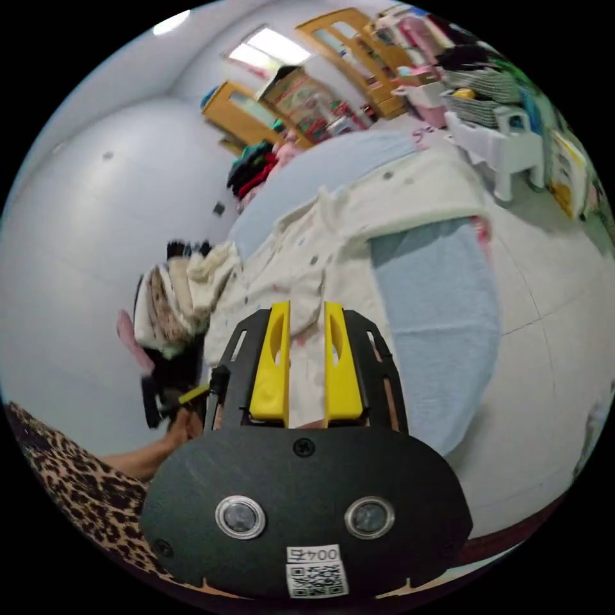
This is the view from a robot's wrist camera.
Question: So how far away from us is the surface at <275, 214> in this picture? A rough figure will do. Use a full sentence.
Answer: In this image, the depth of the surface at <275, 214> is roughly 495 millimeters.

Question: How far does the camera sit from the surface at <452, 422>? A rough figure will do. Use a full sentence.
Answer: Seen from the camera, the surface at <452, 422> lies at a depth of 103 millimeters.

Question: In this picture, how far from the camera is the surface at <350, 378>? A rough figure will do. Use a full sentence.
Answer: In camera coordinates, the surface at <350, 378> has a depth of 72 millimeters.

